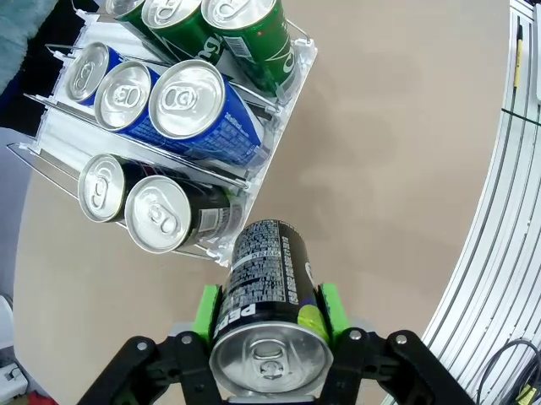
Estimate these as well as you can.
Quick sanity check: the spot at pixel (x=521, y=89) more than 200 mm out from the camera?
yes
From where this photo was taken, how far away is the spot at pixel (x=267, y=283) in mm? Just the number.
125
What's the camera depth reading for the spot at pixel (x=183, y=379) in mm? Just the number.
83
What's the camera depth reading for the spot at pixel (x=91, y=288) in mm? Just the number.
354
Please tell me the depth of the spot at pixel (x=230, y=51) as seen from the camera. (Unit: mm) Just the number.
201
what depth is the spot at pixel (x=333, y=153) at
(Unit: mm) Just the number.
296
Along the viewing direction, how far away is the spot at pixel (x=453, y=207) in mm? Just the number.
272
